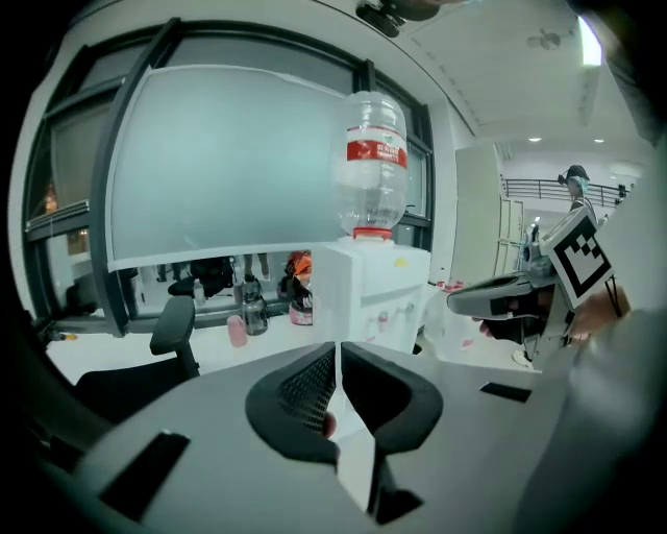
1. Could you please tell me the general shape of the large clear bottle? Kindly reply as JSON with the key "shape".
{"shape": "cylindrical"}
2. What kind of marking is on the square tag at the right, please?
A black and white blocky marker pattern
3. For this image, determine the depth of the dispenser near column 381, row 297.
412 millimeters
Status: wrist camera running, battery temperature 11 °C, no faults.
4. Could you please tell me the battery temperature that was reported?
11 °C
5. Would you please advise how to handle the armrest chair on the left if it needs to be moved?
Hold it firmly and move it slowly, taking care not to bump the window or the items nearby.
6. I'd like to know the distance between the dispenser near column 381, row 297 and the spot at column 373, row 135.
428 millimeters
